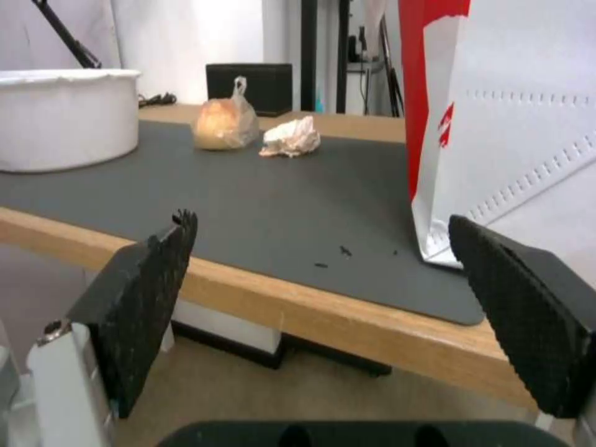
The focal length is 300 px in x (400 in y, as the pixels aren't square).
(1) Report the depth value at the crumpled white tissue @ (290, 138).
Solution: around 46.5 centimeters
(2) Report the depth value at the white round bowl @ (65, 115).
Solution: around 38.8 centimeters
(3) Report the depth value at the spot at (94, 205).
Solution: around 33.2 centimeters
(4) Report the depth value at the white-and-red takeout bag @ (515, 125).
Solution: around 18.7 centimeters
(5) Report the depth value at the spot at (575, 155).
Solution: around 17.4 centimeters
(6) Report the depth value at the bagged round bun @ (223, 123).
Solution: around 48.2 centimeters
